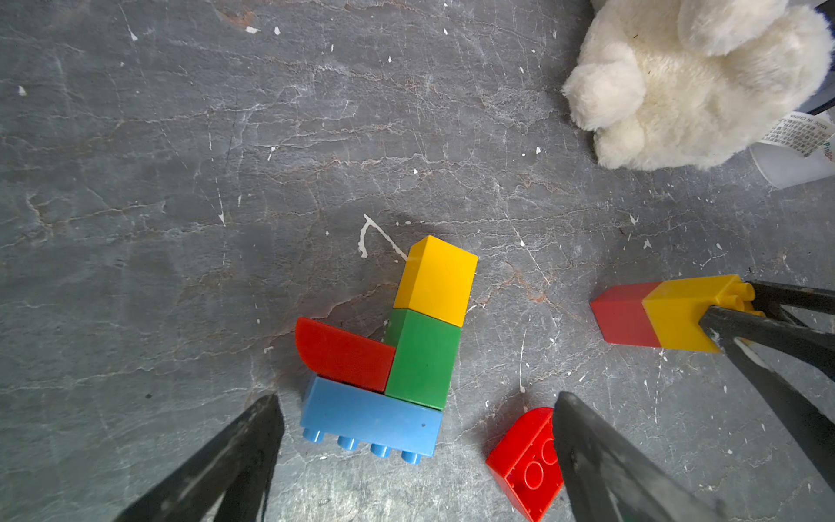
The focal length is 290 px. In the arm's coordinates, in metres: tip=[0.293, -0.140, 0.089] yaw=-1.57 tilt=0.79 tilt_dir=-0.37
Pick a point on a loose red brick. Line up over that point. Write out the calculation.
Loose red brick: pixel (523, 461)
Spot straight below the gripper: (383, 389)
Error right in the picture ~ 0.086 m
Error up in the picture ~ -0.043 m
Picture right, in the arm's axes = (cos(yaw), sin(yaw)) = (cos(-1.57), sin(-1.57)) = (0.001, -1.000)
Picture up, in the arm's axes = (-sin(yaw), cos(yaw)) = (1.000, 0.001)
Move = error right * picture right + error up * picture up = 0.086 * (0.001, -1.000) + (-0.043) * (1.000, 0.001) = (-0.043, -0.086) m
Goal = tip + move = (0.293, -0.140) + (-0.043, -0.086) = (0.250, -0.226) m
Distance to move = sqrt((-0.043)**2 + (-0.086)**2) = 0.096 m
Lined up before the move (within 0.02 m)? 0.096 >= 0.02, so no
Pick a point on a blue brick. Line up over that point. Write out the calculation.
Blue brick: pixel (370, 419)
Spot straight below the gripper: (383, 389)
Error right in the picture ~ -0.006 m
Error up in the picture ~ -0.012 m
Picture right, in the arm's axes = (cos(yaw), sin(yaw)) = (cos(-1.57), sin(-1.57)) = (0.001, -1.000)
Picture up, in the arm's axes = (-sin(yaw), cos(yaw)) = (1.000, 0.001)
Move = error right * picture right + error up * picture up = -0.006 * (0.001, -1.000) + (-0.012) * (1.000, 0.001) = (-0.012, 0.006) m
Goal = tip + move = (0.293, -0.140) + (-0.012, 0.006) = (0.281, -0.134) m
Distance to move = sqrt((-0.012)**2 + 0.006**2) = 0.013 m
Lined up before the move (within 0.02 m)? 0.013 < 0.02, so yes
